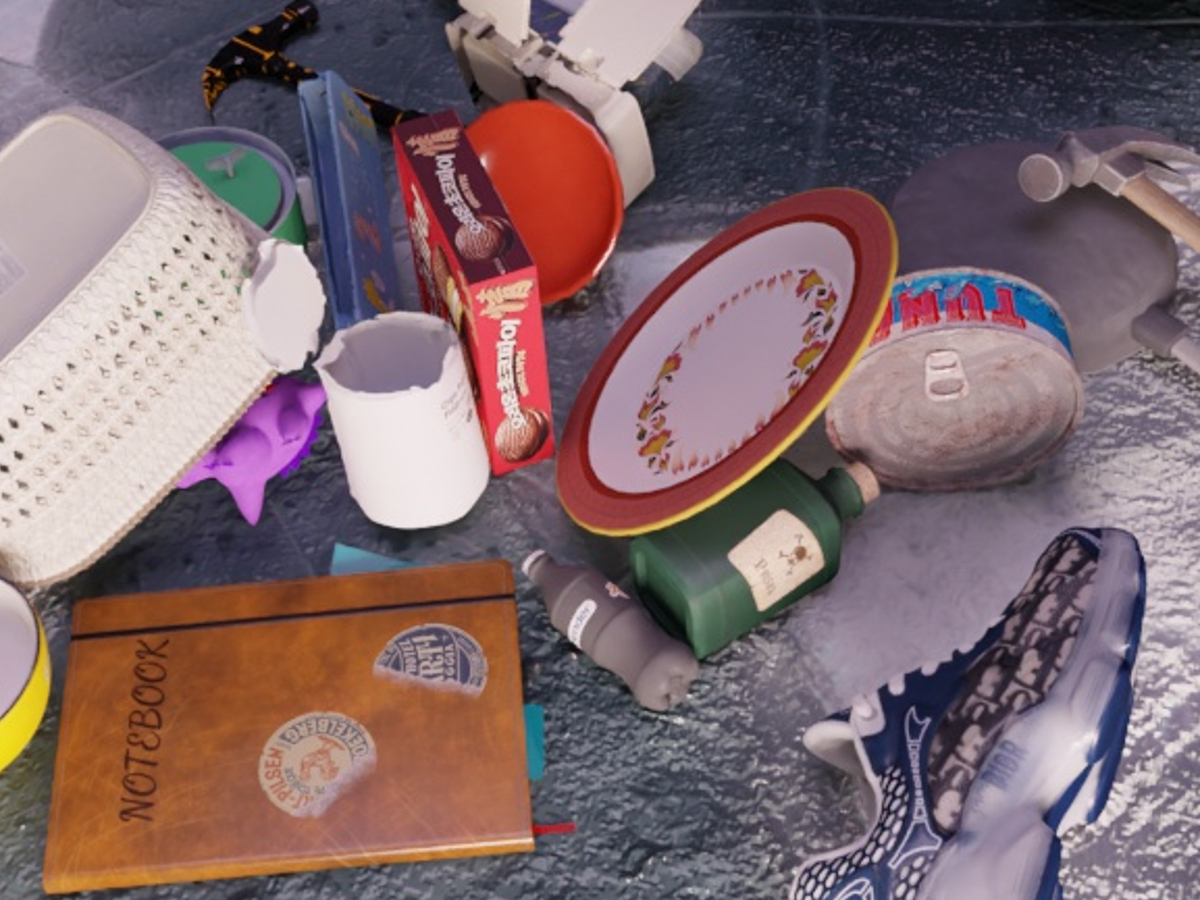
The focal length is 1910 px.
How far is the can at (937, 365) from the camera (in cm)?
99.1
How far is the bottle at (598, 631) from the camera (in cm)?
96.5
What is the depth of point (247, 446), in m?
1.031
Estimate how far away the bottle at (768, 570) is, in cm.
97.6
